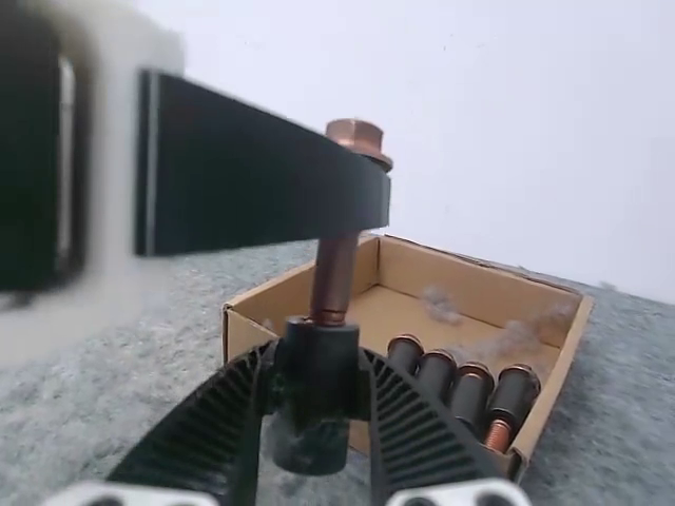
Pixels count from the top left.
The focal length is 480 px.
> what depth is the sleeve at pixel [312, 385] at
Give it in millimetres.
Around 116 mm.
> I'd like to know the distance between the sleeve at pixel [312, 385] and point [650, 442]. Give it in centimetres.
21.8 cm
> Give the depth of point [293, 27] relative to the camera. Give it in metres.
Maybe 0.452 m.
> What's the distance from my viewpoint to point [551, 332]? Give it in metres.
Approximately 0.309 m.
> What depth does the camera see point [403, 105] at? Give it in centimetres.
About 43.1 cm.
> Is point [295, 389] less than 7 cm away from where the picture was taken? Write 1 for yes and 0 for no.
0
